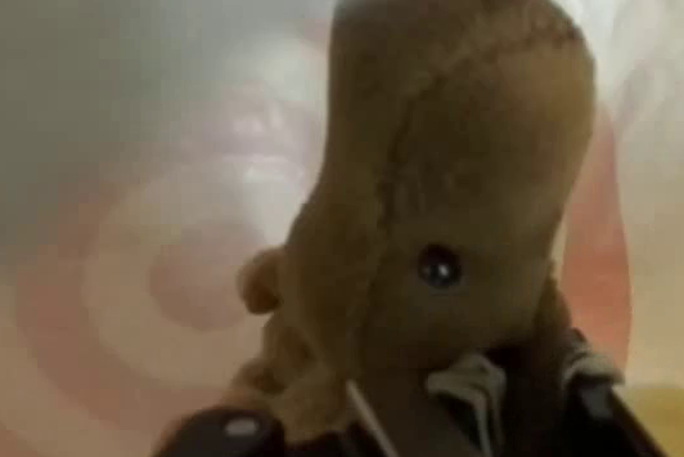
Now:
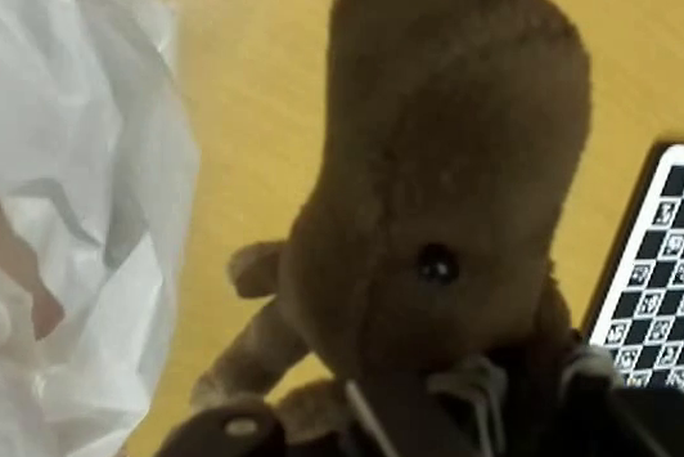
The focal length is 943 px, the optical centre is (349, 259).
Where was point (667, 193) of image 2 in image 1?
out of view
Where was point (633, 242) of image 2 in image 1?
out of view
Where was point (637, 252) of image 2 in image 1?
out of view
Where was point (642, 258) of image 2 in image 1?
out of view
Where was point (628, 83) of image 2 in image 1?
out of view
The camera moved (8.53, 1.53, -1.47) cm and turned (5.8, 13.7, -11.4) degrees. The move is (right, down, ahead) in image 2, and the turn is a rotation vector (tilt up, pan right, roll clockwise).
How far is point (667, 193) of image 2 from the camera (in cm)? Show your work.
In image 1: out of view, so can't triangulate
Depth ≈ 55.0 cm
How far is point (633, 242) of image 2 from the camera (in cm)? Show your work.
In image 1: out of view, so can't triangulate
Depth ≈ 55.9 cm
